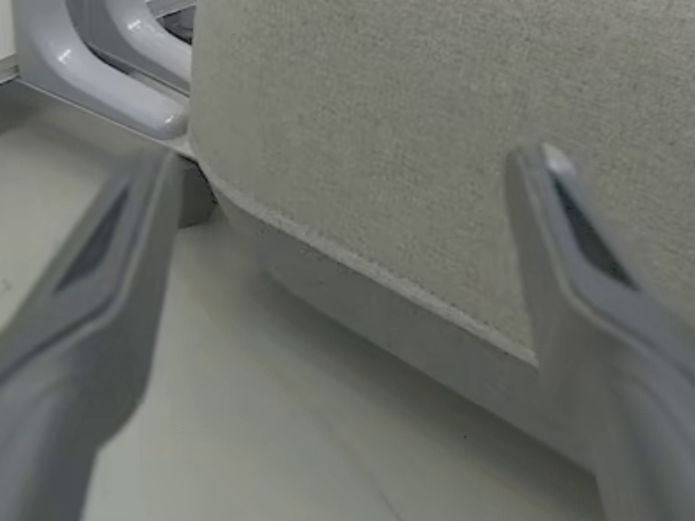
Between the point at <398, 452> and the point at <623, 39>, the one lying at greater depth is the point at <398, 452>.
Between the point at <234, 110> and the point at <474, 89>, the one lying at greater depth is the point at <234, 110>.
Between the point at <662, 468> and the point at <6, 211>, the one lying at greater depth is the point at <6, 211>.
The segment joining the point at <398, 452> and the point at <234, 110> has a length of 21.9 centimeters.
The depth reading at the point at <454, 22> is 35.3 centimeters.
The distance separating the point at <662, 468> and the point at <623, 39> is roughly 28.4 centimeters.
